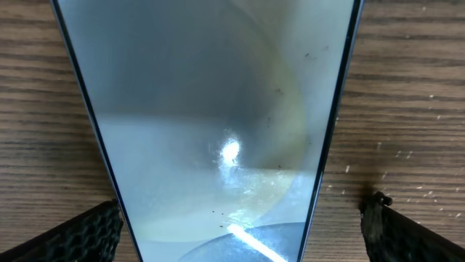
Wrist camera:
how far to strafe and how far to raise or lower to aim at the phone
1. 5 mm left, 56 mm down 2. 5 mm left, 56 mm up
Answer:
2. 5 mm left, 56 mm up
